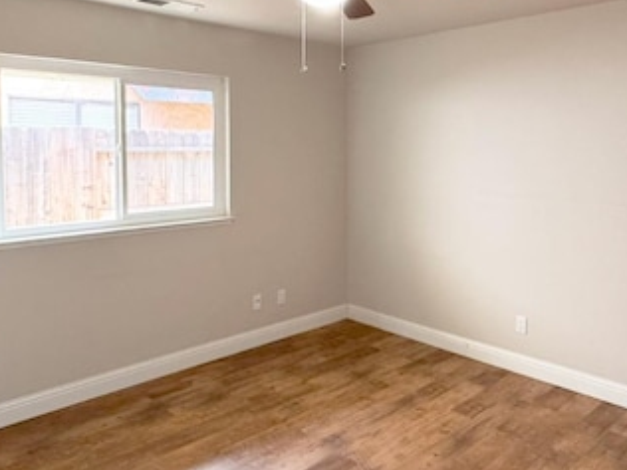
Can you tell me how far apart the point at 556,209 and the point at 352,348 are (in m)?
1.79

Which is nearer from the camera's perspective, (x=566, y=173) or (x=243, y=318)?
(x=566, y=173)

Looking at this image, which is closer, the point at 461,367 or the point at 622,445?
the point at 622,445

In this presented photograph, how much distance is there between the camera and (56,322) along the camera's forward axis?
3304 millimetres

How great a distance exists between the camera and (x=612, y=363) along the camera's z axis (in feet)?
11.0

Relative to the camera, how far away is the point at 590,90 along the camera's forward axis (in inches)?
128

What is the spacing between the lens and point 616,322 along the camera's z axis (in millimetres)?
3303

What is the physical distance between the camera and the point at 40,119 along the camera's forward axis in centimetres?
319

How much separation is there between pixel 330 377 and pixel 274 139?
1801 mm

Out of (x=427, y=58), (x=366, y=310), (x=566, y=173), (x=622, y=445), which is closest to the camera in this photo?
(x=622, y=445)

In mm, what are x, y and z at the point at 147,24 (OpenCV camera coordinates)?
(-1045, -1340, 3456)

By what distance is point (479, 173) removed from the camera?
3.89 metres

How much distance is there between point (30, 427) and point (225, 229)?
1.69 m

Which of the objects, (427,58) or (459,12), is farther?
(427,58)

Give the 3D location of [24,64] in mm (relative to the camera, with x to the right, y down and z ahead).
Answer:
(-1613, -964, 3083)

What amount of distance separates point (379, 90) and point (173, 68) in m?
1.69

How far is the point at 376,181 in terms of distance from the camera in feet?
15.1

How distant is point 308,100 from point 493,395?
2.56 m

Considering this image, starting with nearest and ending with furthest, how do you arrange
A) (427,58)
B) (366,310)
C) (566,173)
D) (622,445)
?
1. (622,445)
2. (566,173)
3. (427,58)
4. (366,310)

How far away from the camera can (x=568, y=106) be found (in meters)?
3.36

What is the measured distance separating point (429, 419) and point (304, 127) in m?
2.39

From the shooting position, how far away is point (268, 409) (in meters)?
3.32

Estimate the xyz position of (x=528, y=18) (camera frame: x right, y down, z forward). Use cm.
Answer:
(139, -140, 348)
